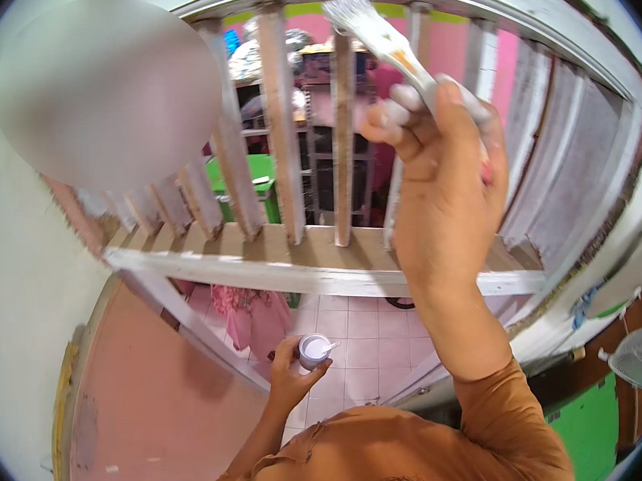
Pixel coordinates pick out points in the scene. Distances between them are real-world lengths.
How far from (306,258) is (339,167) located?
131mm

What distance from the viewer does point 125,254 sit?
0.364m

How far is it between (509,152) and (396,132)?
7.75 inches

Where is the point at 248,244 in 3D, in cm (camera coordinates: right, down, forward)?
(-10.4, 0.6, 35.1)

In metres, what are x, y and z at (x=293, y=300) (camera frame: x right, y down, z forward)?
(-0.260, 0.574, 2.358)

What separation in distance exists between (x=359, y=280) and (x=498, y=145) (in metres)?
0.236

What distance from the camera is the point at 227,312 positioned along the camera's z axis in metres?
1.211

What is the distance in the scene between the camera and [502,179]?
0.391 feet

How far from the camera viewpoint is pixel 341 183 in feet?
0.879

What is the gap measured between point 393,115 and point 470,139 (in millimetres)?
46

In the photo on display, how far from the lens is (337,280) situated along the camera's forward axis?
12.57 inches

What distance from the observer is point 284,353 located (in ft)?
1.353

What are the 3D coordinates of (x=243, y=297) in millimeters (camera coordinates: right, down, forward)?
(-387, 288, 1198)

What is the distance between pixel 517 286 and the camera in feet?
0.943

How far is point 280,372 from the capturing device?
394 mm

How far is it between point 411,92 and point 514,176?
20.0 cm

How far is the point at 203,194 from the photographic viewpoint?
1.040 feet

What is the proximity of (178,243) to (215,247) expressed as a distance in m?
0.077
